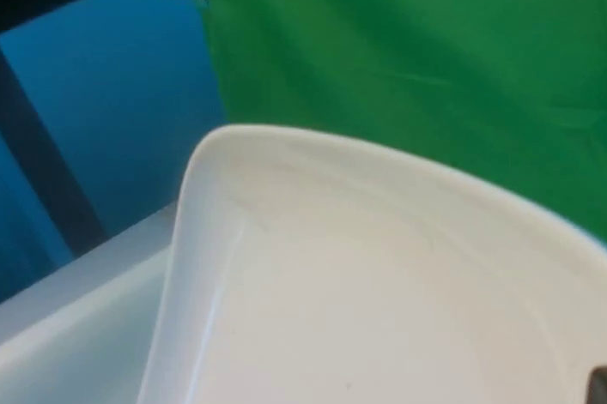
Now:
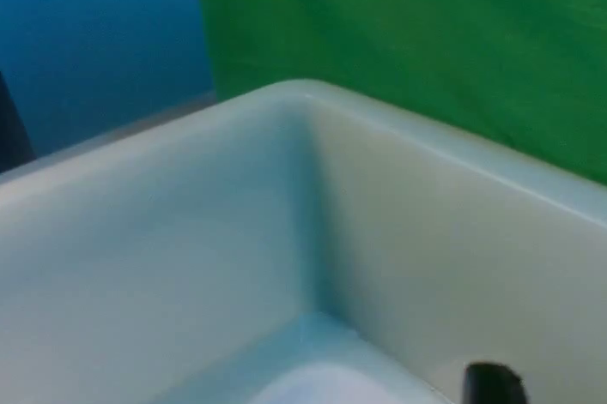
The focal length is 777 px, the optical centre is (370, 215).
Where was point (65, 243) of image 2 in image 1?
[130, 348]
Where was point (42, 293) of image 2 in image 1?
[116, 394]
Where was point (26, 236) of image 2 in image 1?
[96, 348]
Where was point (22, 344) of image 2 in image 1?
out of view
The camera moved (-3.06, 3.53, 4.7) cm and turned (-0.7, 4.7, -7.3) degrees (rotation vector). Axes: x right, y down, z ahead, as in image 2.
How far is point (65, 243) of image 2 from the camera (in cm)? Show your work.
Match in image 1: (130, 348)
Lens distortion: small
Without the rotation = (130, 348) rotated by (0.7, -4.7, 7.3) degrees = (44, 306)
Parallax in y = 306 − 243 = 63 px
Pixels from centre = 306 − 215 = 91 px
Depth = (focal length × move down − pixels from centre × move ahead) / parallax = (777 × 3.53 − 91 × 4.7) / 63 = (2742.81 − 427.7) / 63 = 2315.11 / 63 = 36.7 cm
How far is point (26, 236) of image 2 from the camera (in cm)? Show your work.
Match in image 1: (96, 348)
Lens distortion: small
Without the rotation = (96, 348) rotated by (0.7, -4.7, 7.3) degrees = (8, 301)
Parallax in y = 301 − 236 = 65 px
Pixels from centre = 301 − 215 = 86 px
Depth = (focal length × move down − pixels from centre × move ahead) / parallax = (777 × 3.53 − 86 × 4.7) / 65 = (2742.81 − 404.2) / 65 = 2338.61 / 65 = 36.0 cm
